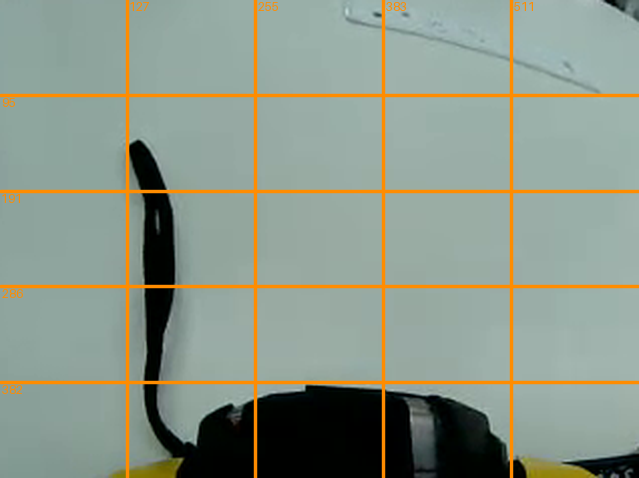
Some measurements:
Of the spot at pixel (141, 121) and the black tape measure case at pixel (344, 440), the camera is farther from the spot at pixel (141, 121).
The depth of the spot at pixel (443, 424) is 89 mm.
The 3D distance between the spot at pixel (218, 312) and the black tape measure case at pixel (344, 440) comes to 115 mm.
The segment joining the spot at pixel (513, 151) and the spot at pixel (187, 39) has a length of 269 mm.
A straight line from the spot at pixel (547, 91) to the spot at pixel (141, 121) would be 339 mm long.
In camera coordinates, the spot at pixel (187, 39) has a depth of 310 mm.
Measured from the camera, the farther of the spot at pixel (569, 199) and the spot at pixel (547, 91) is the spot at pixel (547, 91).
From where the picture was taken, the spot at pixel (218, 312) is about 187 mm away.
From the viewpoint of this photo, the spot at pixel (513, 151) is 274 mm away.
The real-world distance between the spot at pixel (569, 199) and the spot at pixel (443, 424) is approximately 230 mm.
